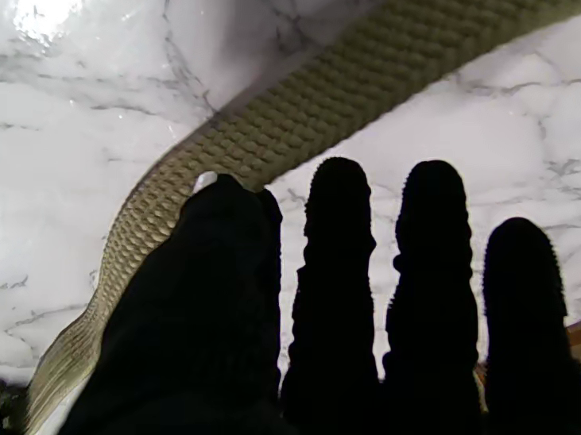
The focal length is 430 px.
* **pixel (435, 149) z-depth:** 6.9 in
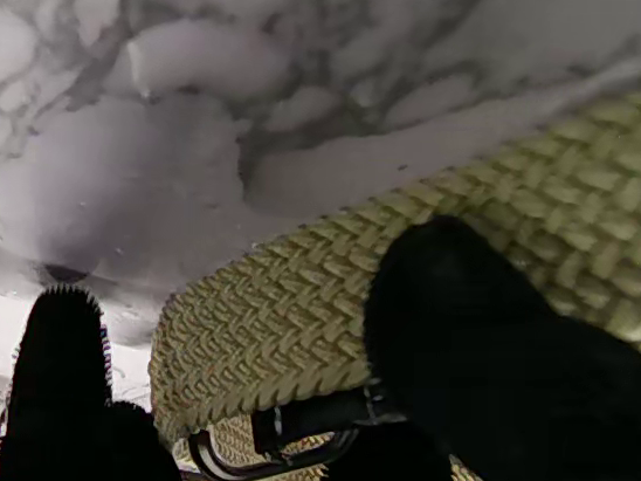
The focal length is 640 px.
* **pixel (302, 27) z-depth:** 3.2 in
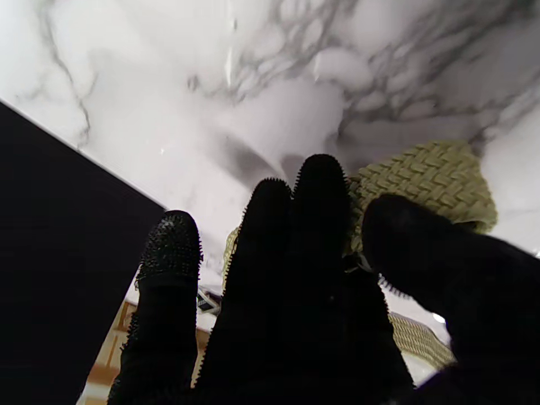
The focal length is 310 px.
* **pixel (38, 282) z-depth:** 6.0 in
